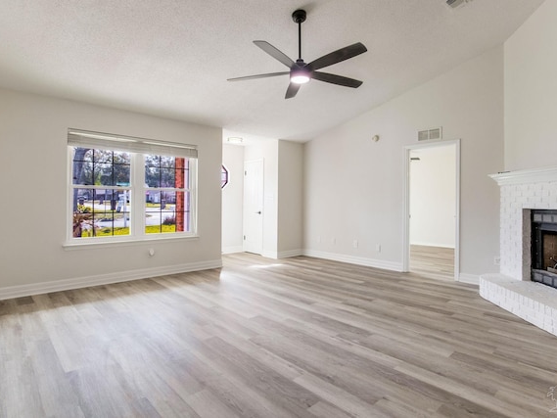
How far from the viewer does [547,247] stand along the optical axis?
343 centimetres

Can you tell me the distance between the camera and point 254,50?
11.3ft

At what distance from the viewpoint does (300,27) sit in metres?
3.07

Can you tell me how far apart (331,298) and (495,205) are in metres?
2.72

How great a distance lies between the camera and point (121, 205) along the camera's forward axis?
480cm

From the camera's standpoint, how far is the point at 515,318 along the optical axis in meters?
3.05

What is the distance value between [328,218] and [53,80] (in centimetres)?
494

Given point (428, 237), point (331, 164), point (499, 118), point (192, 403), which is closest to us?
point (192, 403)

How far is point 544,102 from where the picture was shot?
11.1ft

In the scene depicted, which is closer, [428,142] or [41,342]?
[41,342]

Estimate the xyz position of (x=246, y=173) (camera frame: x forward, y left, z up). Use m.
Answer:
(7.47, 0.78, 0.87)

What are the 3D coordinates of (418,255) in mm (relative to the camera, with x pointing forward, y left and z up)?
(6909, -3252, -1067)

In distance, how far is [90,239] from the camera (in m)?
4.47

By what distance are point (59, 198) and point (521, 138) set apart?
20.0ft

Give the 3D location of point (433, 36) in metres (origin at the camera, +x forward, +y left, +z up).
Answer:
(3.68, -1.92, 2.13)

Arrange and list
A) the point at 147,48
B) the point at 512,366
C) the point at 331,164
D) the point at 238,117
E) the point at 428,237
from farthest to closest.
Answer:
the point at 428,237, the point at 331,164, the point at 238,117, the point at 147,48, the point at 512,366

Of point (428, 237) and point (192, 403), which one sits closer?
point (192, 403)

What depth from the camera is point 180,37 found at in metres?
3.13

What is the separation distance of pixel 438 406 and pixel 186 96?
436 cm

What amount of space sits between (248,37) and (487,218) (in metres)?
4.01

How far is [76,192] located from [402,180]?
5057 mm

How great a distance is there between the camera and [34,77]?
3573mm

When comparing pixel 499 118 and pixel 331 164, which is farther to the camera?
pixel 331 164
